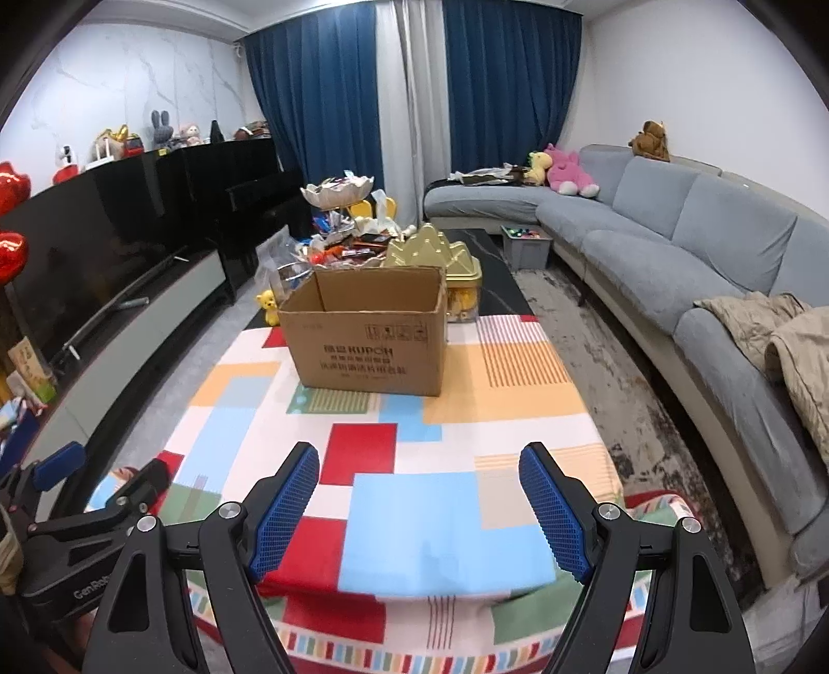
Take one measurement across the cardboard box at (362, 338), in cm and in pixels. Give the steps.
True span ~ 20.6 cm
Opposite edges: (362, 268), (362, 391)
Apparent span = 391 - 268 = 123 px
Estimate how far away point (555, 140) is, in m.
2.222
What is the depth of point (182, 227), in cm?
148.5
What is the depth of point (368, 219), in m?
1.085
